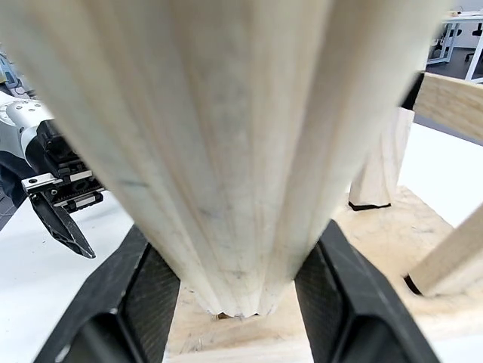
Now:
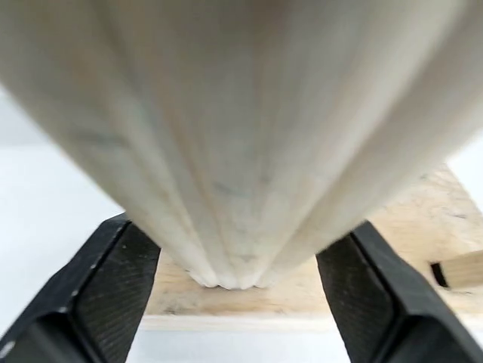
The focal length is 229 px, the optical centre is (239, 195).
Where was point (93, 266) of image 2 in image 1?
on the gripper
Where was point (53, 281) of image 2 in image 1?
on the gripper
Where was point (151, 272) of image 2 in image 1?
on the gripper
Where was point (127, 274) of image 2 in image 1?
on the gripper
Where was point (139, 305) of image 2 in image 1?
on the gripper
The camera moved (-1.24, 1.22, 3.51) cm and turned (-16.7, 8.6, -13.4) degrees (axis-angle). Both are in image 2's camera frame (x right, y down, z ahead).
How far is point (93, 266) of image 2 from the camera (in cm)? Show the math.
Same point in image 1: it moves with the camera, so can't triangulate
Depth by eye: about 5.7 cm
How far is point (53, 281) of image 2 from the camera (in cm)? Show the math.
Same point in image 1: it moves with the camera, so can't triangulate
Depth by eye: about 5.5 cm
